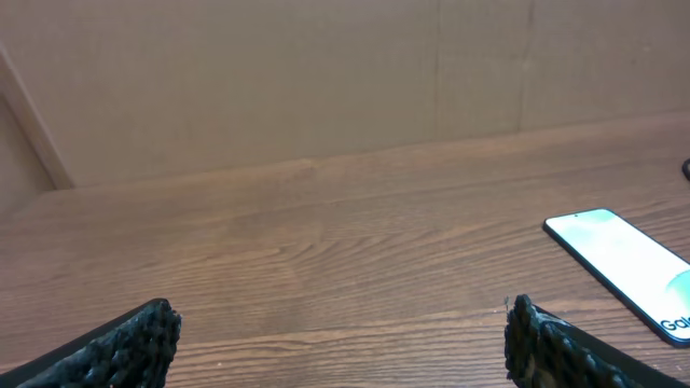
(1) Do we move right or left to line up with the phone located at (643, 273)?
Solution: right
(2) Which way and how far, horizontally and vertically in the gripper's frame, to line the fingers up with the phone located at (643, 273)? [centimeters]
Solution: 25.7cm to the right, 12.0cm down
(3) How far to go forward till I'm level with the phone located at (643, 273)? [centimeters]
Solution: 16.9cm
